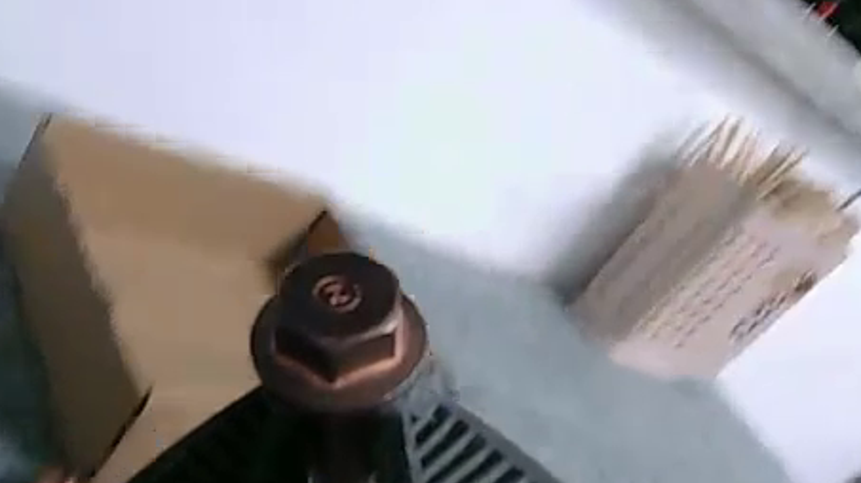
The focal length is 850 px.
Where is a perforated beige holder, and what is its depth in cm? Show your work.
Pixel: (738, 236)
Edges: (607, 345), (797, 173)
Span in pixels = sqrt((797 - 607)**2 + (345 - 173)**2) = 256 px
True span ~ 19.6 cm
Distance = focal length * true span / span in pixels = 850 * 19.6 / 256 = 65.1 cm
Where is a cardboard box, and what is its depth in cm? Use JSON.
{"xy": [151, 250], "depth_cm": 40.1}
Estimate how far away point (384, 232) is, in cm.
58.6
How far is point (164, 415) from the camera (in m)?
0.260
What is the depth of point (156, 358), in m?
0.342
